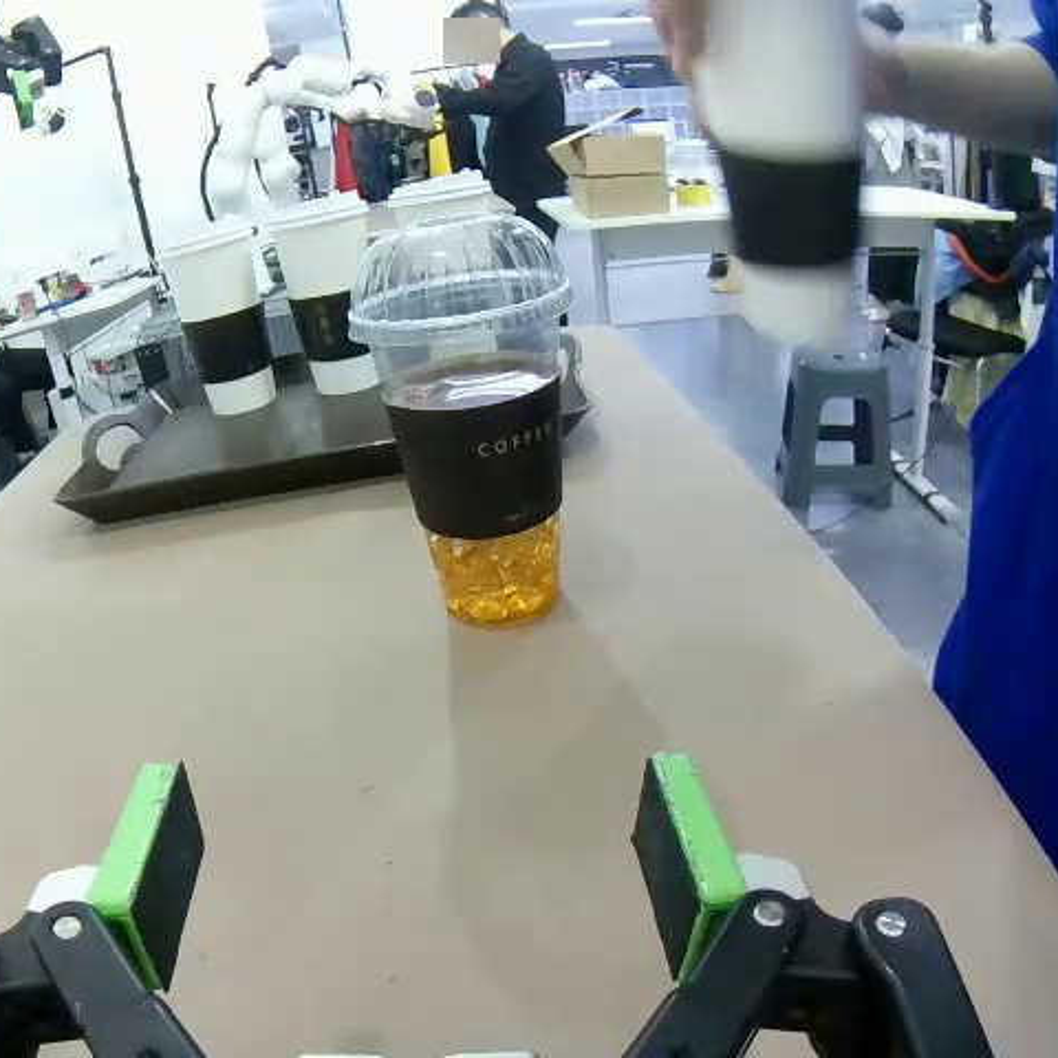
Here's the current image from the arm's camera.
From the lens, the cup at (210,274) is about 0.628 metres away.
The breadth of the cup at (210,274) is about 0.067 metres.
